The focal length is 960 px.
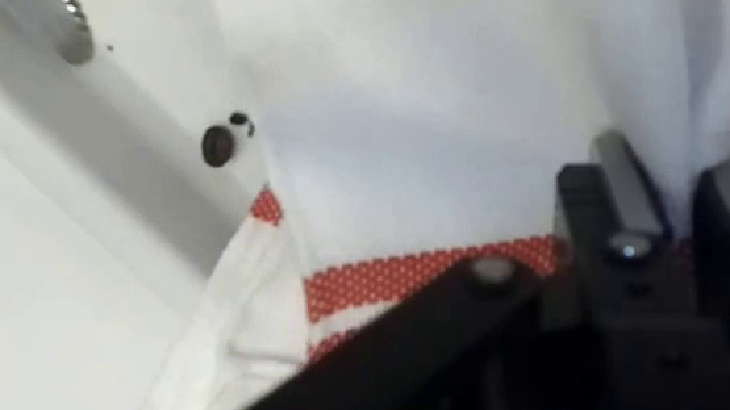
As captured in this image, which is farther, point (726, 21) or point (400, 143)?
point (400, 143)

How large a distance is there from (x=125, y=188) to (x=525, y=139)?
113mm

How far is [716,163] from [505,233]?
0.131 ft

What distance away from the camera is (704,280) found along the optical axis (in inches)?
5.90

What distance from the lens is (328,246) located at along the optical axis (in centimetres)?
18.3

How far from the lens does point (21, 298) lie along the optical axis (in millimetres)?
279

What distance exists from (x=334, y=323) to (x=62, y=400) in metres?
0.137

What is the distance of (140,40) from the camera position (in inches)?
9.50

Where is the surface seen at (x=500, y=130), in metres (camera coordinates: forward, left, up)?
(0.169, -0.024, 0.013)

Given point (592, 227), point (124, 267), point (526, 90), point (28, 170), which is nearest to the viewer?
point (592, 227)

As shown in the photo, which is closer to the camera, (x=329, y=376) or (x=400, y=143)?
(x=329, y=376)

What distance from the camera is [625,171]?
153mm

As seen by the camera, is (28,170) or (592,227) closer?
(592,227)

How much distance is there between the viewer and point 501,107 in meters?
0.168

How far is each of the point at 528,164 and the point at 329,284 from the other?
0.144 ft

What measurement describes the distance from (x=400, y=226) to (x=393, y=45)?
0.110ft

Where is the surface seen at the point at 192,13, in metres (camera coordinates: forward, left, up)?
(0.236, 0.041, 0.046)

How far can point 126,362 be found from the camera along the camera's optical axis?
0.283 m

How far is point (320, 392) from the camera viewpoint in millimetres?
102

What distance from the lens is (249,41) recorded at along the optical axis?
0.175 metres

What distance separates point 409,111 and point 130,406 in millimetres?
156

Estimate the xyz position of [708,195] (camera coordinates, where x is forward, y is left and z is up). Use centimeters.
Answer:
(14.9, -5.4, 0.1)

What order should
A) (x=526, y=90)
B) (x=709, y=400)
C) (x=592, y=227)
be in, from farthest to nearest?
(x=526, y=90), (x=592, y=227), (x=709, y=400)
